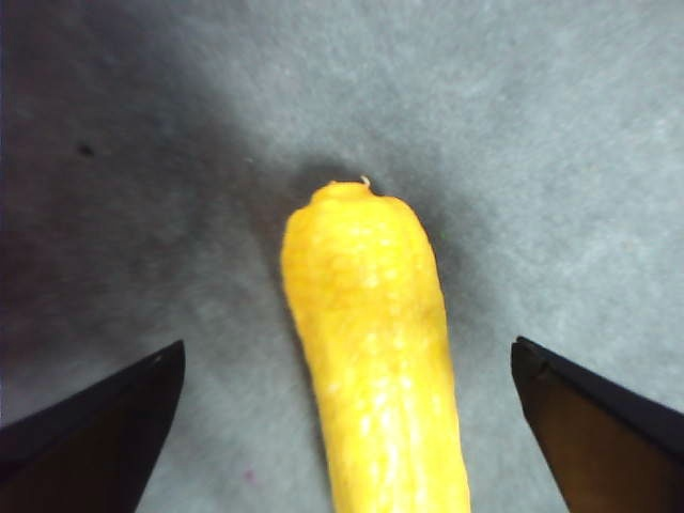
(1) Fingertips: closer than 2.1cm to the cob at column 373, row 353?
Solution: yes
